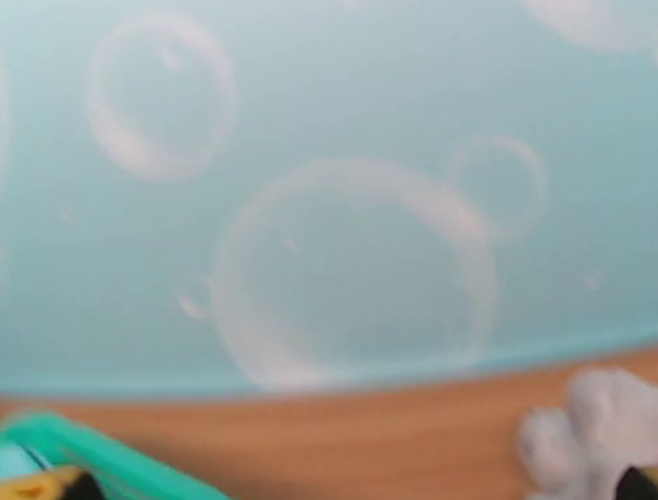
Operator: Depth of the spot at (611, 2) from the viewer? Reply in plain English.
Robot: That's 45.7 cm.
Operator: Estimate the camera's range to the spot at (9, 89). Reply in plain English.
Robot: That's 51.4 cm.
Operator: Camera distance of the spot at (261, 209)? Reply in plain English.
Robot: Approximately 54.7 cm.
